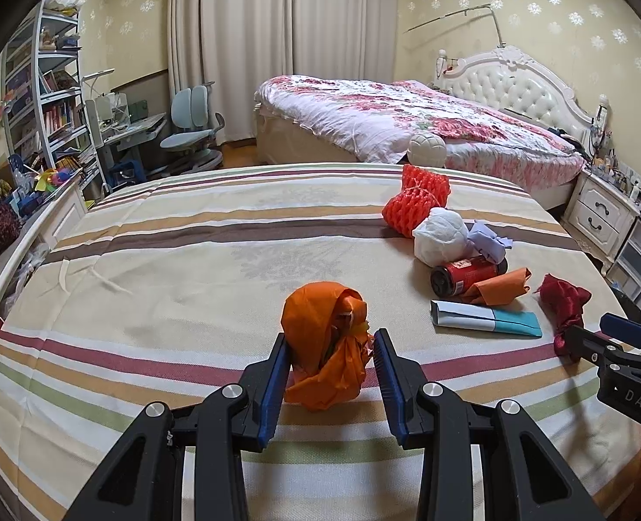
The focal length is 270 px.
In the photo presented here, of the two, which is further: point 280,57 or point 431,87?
point 431,87

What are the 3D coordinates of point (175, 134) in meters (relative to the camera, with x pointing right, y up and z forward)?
(-1.244, 1.085, 1.859)

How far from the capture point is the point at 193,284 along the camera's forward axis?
0.191 m

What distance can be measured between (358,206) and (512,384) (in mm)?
218

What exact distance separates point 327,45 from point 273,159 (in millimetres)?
1608

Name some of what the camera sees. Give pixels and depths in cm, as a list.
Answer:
- striped bedspread (198, 260): 21.2 cm
- crumpled orange bag (326, 336): 9.9 cm

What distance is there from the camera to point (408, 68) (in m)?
2.579

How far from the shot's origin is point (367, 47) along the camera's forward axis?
2270 millimetres

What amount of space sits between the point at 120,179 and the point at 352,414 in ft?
6.463

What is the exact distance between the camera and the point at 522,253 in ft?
0.700

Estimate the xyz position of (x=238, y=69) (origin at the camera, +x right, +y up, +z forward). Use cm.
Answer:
(-80.1, 184.3, 199.3)

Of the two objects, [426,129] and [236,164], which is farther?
[236,164]

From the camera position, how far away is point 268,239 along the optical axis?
23.2 cm

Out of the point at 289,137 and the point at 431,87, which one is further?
the point at 431,87

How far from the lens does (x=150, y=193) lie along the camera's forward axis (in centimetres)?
33.7

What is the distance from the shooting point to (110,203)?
1.097 feet

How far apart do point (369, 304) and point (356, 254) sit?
53 mm

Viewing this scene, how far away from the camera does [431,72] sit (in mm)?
2326
